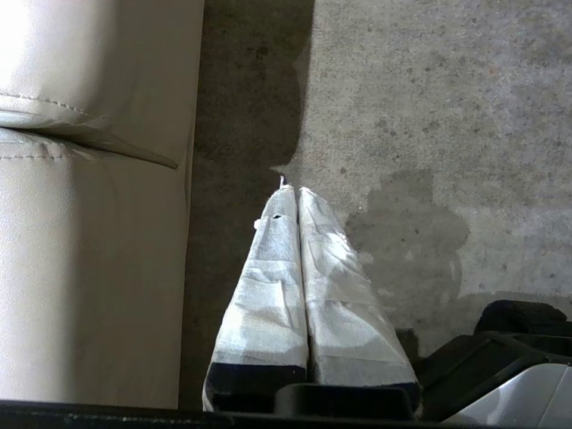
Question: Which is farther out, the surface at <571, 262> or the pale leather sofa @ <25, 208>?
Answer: The surface at <571, 262>.

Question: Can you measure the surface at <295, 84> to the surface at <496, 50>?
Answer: 11.4 inches.

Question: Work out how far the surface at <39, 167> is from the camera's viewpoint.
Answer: 6.1 inches.

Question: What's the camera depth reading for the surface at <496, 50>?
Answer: 22.7 inches.

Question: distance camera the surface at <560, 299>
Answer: 23.5 inches.

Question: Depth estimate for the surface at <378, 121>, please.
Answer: 22.7 inches.

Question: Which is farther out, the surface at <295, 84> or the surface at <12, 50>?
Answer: The surface at <295, 84>.

